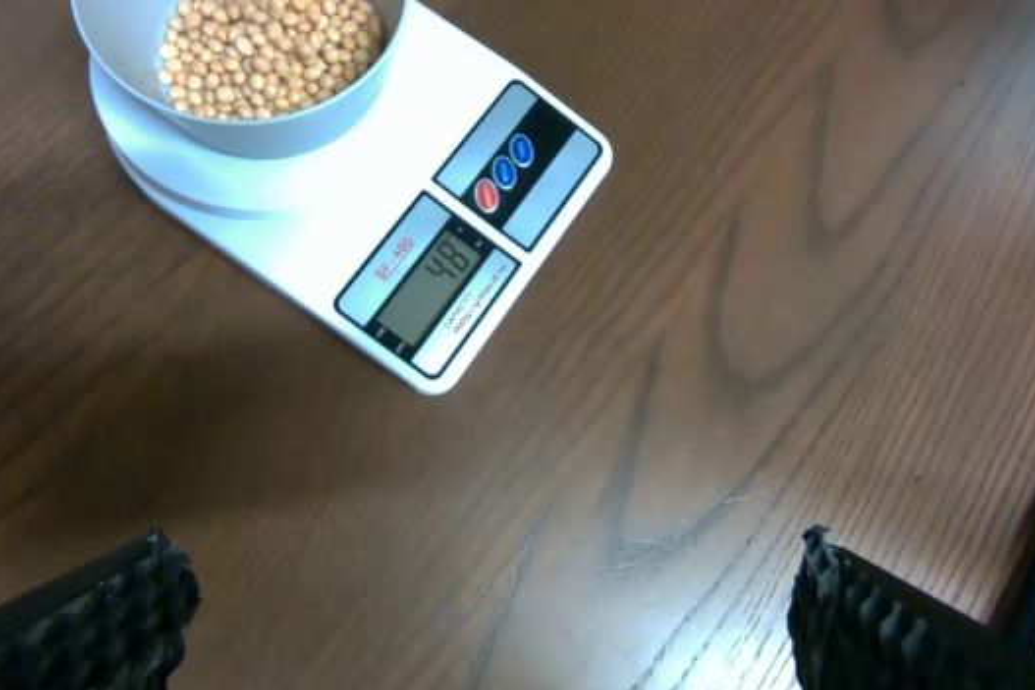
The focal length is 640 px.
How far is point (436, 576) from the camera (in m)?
0.27
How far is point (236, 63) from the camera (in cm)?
25.5
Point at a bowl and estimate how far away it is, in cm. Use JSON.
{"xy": [232, 136], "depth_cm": 22.7}
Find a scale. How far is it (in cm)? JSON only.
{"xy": [399, 227], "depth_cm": 28.0}
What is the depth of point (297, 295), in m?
0.27
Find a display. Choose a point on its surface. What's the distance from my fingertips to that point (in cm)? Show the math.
Where the fingertips would meet: pixel (493, 581), depth ~ 9.5 cm
Display: pixel (450, 262), depth ~ 28.3 cm
Ahead = object depth - fingertip depth = 28.3 - 9.5 = 18.8 cm
Right of the fingertips ~ -2.1 cm
Down from the fingertips ~ -7.5 cm
Total distance = sqrt(ahead**2 + right**2 + down**2) = sqrt(18.8**2 + (-2.1)**2 + (-7.5)**2) = 20.3 cm
